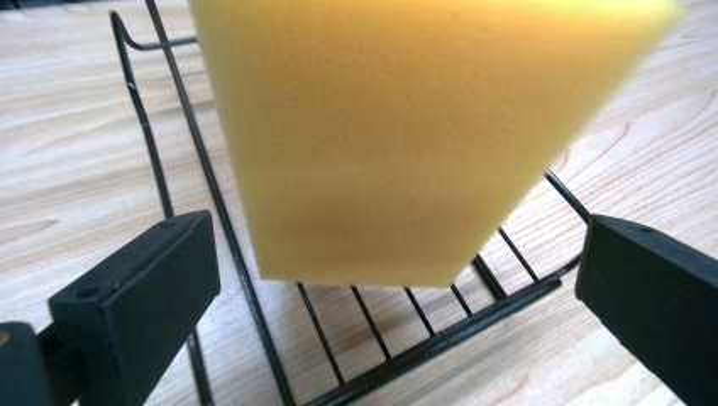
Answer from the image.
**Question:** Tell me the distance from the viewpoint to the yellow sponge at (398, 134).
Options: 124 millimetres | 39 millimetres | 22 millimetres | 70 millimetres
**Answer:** 70 millimetres

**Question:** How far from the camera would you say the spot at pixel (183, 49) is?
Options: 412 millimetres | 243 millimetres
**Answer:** 243 millimetres

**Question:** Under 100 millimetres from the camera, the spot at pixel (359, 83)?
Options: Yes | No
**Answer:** Yes

